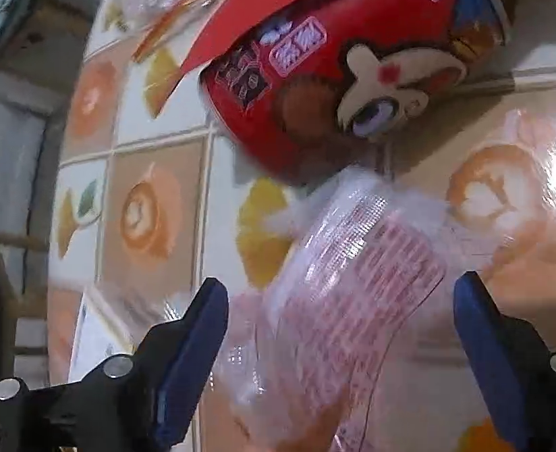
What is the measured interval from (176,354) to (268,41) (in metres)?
0.088

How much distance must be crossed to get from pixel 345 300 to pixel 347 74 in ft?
0.268

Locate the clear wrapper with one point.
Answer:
(349, 309)

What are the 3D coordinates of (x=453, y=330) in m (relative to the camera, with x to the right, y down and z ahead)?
(0.060, 0.038, 0.135)

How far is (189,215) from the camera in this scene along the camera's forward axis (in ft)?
0.724

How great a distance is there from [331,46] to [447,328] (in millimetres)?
102

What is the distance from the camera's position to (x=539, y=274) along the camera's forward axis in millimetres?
119

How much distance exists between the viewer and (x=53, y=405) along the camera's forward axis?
0.074 meters

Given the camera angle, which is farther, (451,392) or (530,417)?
(451,392)

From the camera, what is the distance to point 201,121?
0.737ft

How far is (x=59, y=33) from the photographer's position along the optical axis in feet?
3.781

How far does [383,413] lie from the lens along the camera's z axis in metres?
0.146

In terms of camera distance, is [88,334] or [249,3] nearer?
[249,3]

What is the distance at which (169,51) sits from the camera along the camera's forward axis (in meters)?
0.256

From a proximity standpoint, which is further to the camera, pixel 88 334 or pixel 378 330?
pixel 88 334

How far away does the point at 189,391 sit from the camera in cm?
8.8

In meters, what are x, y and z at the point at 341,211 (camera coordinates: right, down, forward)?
(0.024, -0.006, 0.156)

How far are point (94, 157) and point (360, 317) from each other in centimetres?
23.6
